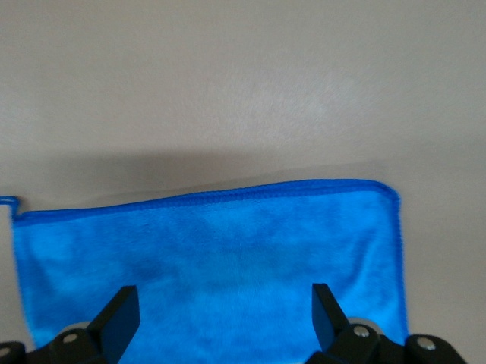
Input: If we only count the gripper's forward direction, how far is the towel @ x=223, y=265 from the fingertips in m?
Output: 0.055 m
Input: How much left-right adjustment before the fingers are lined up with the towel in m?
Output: left by 0.005 m
